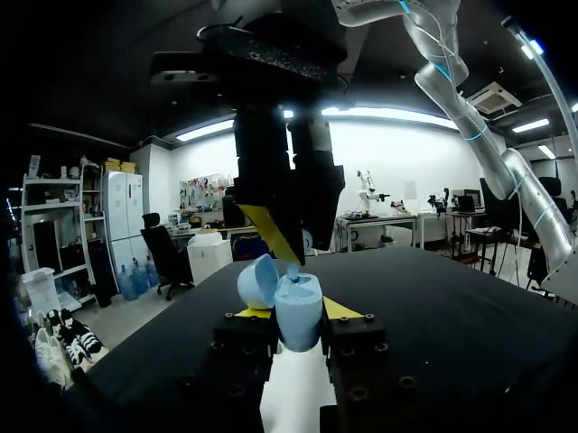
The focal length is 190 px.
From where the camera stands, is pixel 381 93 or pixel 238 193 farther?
pixel 381 93

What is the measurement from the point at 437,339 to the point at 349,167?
10.097ft

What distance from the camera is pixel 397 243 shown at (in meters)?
2.86

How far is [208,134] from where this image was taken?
3102 mm

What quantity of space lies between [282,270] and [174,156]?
406.0 centimetres

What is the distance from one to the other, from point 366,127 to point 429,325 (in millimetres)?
3451

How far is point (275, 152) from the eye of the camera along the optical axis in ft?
0.24

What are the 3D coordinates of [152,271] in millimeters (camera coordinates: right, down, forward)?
(-2321, 679, 2217)

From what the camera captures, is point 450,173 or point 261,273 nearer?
point 261,273

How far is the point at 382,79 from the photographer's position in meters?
2.39

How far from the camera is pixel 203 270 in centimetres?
203.9

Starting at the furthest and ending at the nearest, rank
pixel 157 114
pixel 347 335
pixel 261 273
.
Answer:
pixel 157 114 → pixel 261 273 → pixel 347 335

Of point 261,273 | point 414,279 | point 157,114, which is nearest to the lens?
point 261,273

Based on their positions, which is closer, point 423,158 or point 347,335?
point 347,335

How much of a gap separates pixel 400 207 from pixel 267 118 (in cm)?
261.3

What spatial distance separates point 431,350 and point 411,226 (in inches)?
100.67

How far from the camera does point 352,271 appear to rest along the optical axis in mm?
468

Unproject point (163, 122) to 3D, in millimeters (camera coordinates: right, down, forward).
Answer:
(-2681, -2038, 2539)

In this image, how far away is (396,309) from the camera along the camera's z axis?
256 millimetres

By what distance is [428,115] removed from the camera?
2389 millimetres

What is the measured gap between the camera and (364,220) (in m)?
2.17

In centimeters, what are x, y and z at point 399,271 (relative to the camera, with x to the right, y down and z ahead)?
(24.0, 10.9, 42.0)

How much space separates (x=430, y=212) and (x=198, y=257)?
3.27 m
